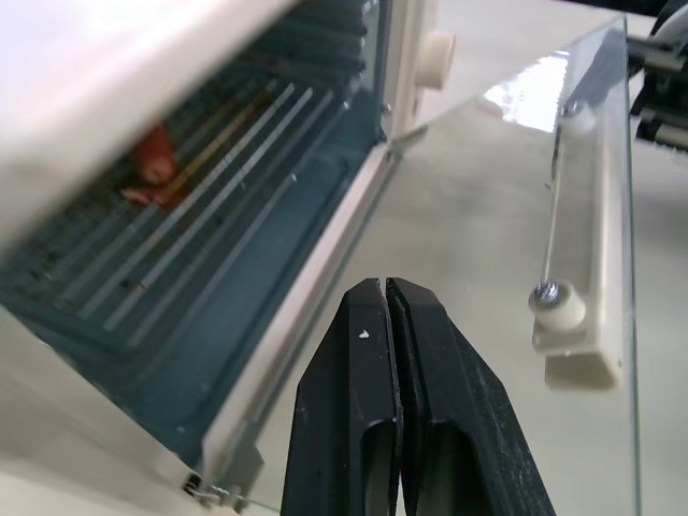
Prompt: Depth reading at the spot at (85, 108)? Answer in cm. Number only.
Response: 7.4

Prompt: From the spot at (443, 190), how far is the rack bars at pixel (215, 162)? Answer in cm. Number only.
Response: 16.6

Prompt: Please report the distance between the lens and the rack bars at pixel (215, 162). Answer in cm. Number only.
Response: 24.3

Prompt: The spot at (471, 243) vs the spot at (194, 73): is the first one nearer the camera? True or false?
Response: false

